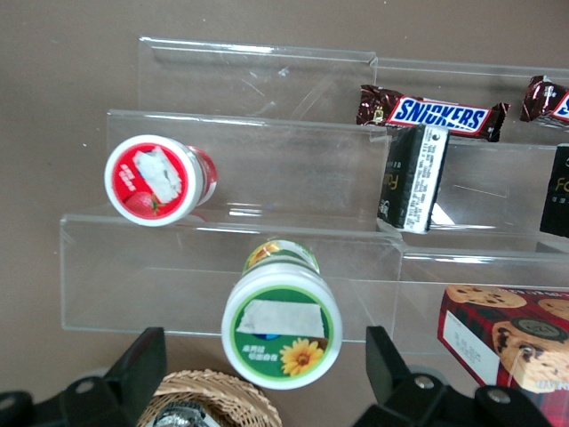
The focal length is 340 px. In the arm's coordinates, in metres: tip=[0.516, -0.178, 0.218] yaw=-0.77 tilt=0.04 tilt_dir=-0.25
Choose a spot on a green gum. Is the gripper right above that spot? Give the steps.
Green gum: at (281, 321)
Going straight down, the gripper lands at: (267, 331)
Offset right in the picture: about 0.006 m
Offset up in the picture: about 0.006 m
Picture right, in the arm's axes = (cos(yaw), sin(yaw)) = (cos(-0.77), sin(-0.77)) = (0.718, -0.696)
Picture up, in the arm's axes = (-sin(yaw), cos(yaw)) = (0.696, 0.718)
Move = offset right * picture right + offset up * picture up = 0.006 * (0.718, -0.696) + 0.006 * (0.696, 0.718) = (0.008, 0.000) m
New position = tip + move = (0.516, -0.178) + (0.008, 0.000) = (0.524, -0.178) m
Distance to move = sqrt(0.008^2 + 0.000^2) = 0.008 m
Lined up (within 0.02 m)? 0.008 < 0.02, so yes
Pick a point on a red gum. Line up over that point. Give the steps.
Red gum: at (156, 179)
Going straight down, the gripper lands at: (267, 331)
Offset right in the picture: about -0.065 m
Offset up in the picture: about 0.070 m
Picture right, in the arm's axes = (cos(yaw), sin(yaw)) = (cos(-0.77), sin(-0.77)) = (0.718, -0.696)
Picture up, in the arm's axes = (-sin(yaw), cos(yaw)) = (0.696, 0.718)
Move = offset right * picture right + offset up * picture up = -0.065 * (0.718, -0.696) + 0.070 * (0.696, 0.718) = (0.002, 0.096) m
New position = tip + move = (0.516, -0.178) + (0.002, 0.096) = (0.518, -0.082) m
Distance to move = sqrt(0.002^2 + 0.096^2) = 0.096 m
Lined up before moving (within 0.02 m)? 0.096 >= 0.02, so no
